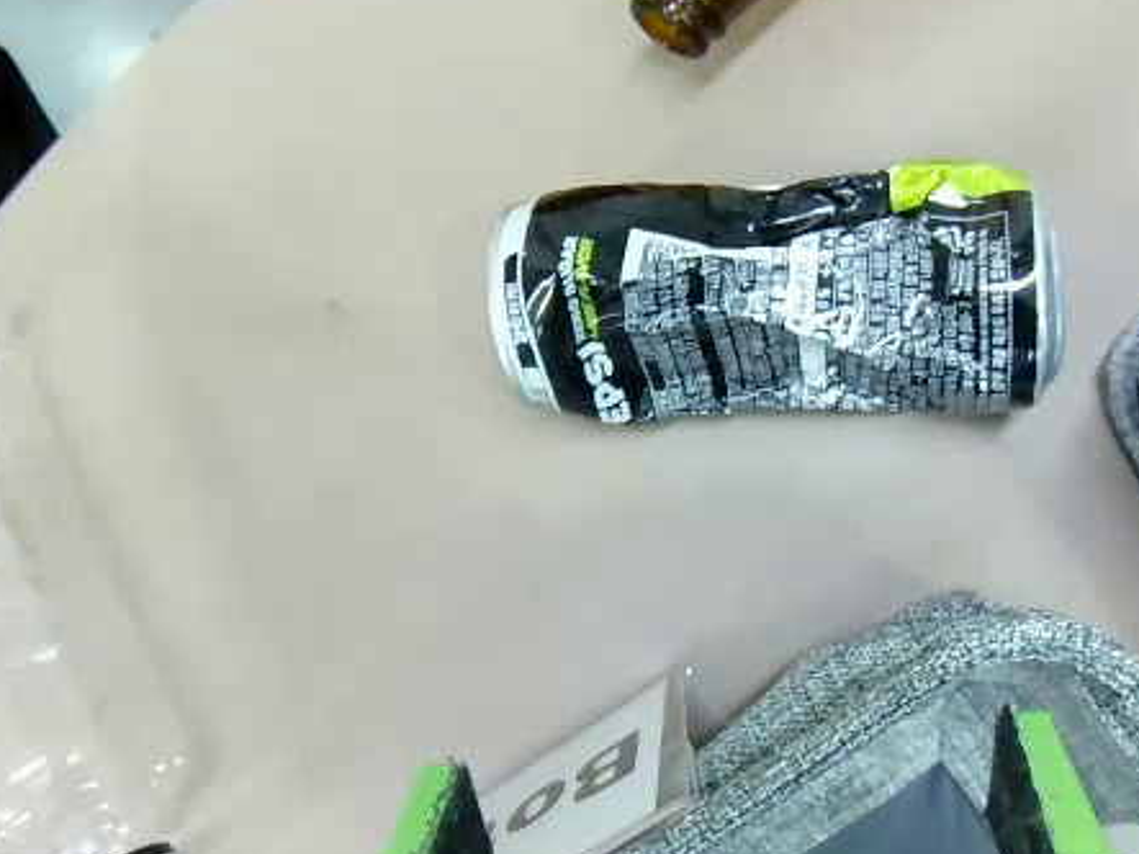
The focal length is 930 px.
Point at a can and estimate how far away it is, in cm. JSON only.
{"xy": [888, 291], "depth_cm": 19.4}
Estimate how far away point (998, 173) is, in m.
0.189
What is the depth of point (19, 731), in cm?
25.6
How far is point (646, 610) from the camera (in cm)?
24.7
